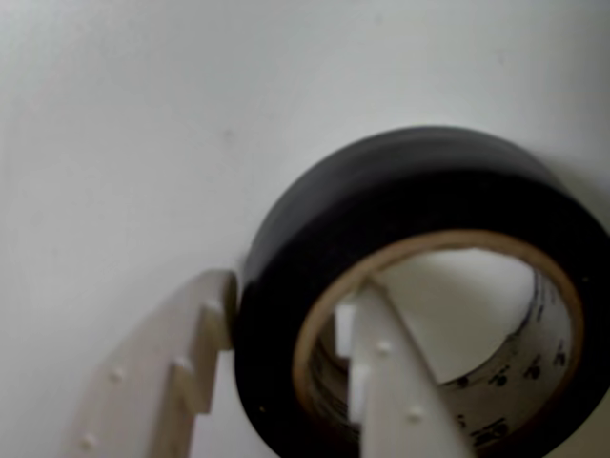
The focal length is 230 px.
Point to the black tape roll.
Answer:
(419, 287)

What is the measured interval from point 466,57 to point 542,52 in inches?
1.20

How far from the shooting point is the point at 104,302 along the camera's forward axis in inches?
5.47

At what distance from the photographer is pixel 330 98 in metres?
0.10

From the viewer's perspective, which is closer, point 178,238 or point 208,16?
point 208,16

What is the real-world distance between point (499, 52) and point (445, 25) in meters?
0.03

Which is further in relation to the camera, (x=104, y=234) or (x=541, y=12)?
(x=104, y=234)

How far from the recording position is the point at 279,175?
11.1 centimetres

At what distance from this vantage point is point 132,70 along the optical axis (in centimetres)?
9.7

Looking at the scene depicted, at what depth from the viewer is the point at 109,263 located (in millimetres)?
131

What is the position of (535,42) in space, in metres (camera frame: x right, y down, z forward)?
(0.093, -0.073, 0.089)

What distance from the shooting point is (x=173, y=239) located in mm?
124

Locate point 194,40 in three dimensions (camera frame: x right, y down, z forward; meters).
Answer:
(-0.041, -0.075, 0.093)

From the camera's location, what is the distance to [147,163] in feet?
0.36

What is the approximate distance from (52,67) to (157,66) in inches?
1.83

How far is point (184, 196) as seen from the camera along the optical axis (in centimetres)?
11.6

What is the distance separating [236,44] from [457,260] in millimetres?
136
